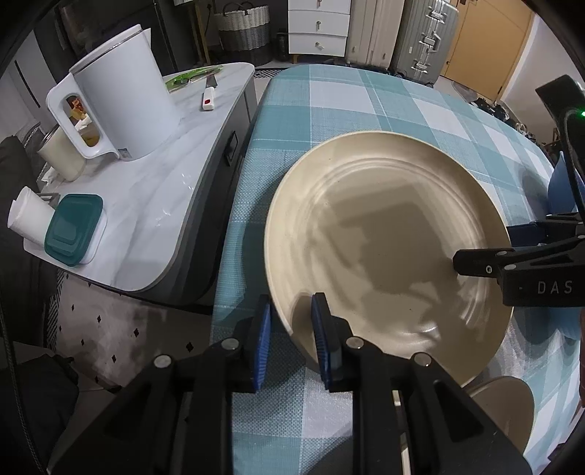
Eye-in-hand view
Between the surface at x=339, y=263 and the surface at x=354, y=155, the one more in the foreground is the surface at x=339, y=263.
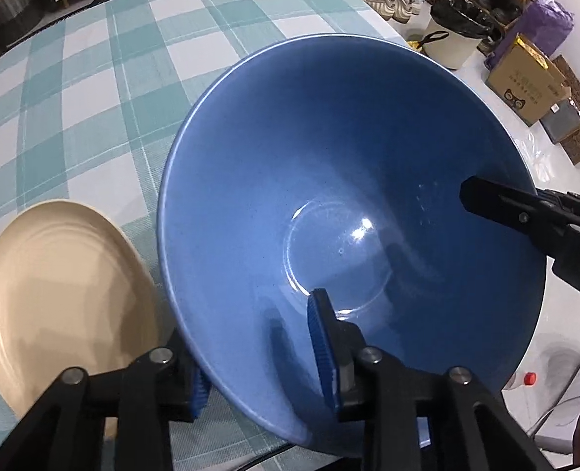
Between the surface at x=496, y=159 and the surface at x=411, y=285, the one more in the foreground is the surface at x=496, y=159.
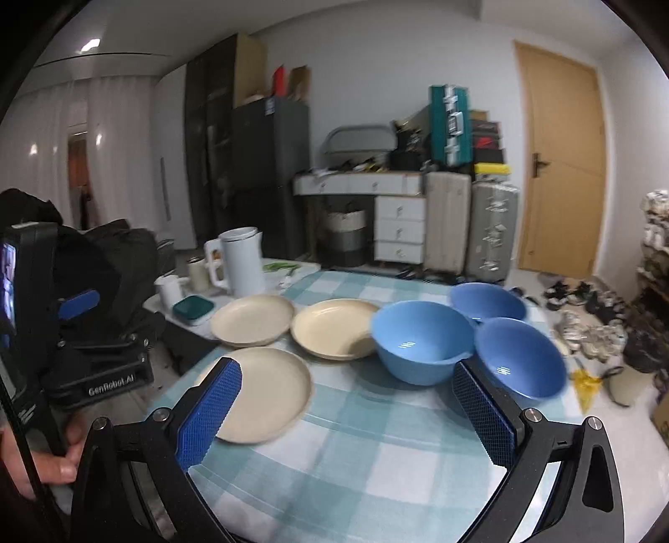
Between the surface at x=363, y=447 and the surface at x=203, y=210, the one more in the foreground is the surface at x=363, y=447.
